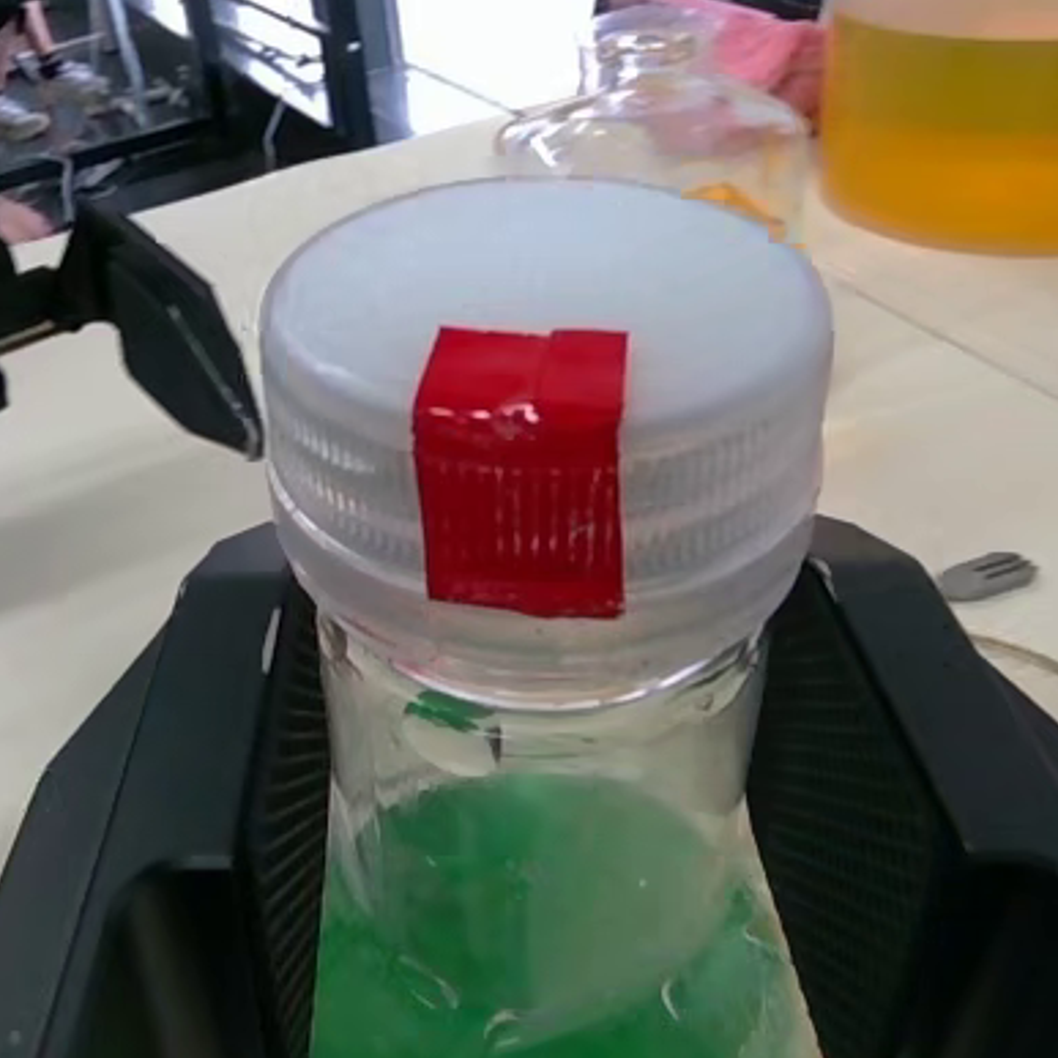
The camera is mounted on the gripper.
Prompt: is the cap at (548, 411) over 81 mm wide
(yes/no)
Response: No

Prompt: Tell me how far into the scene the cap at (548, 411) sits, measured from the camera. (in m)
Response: About 0.058 m.

